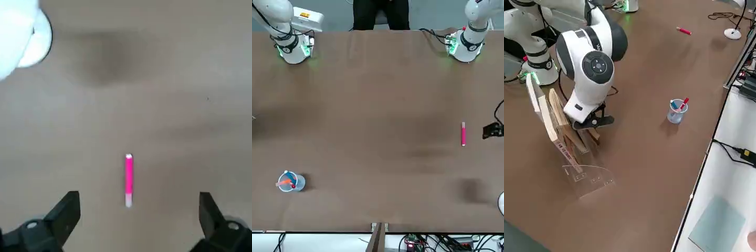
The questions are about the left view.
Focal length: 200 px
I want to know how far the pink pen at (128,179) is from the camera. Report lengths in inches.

19.4

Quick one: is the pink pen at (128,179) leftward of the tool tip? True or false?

true

